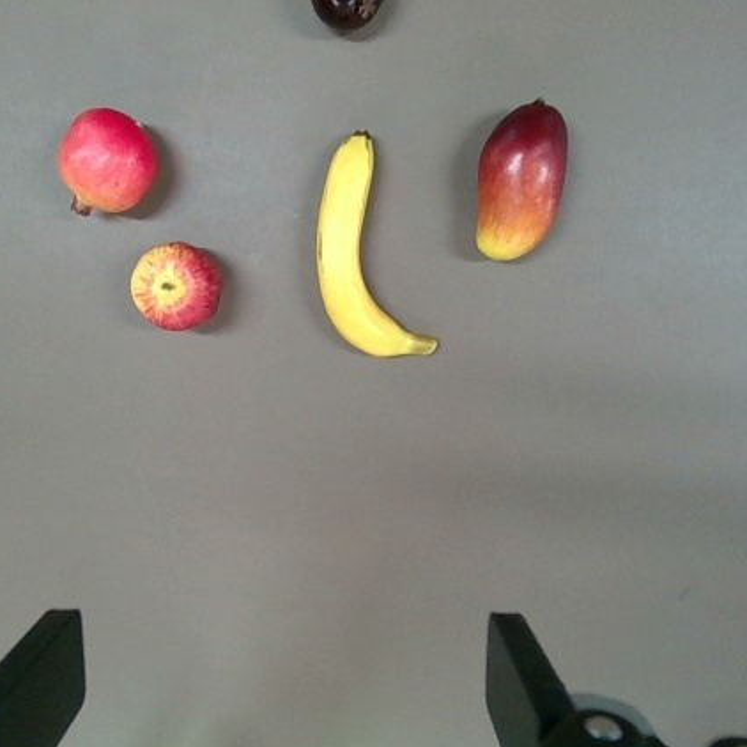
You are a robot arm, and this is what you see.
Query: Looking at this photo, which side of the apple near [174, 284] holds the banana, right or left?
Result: right
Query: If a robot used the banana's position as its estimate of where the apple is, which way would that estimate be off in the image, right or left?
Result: right
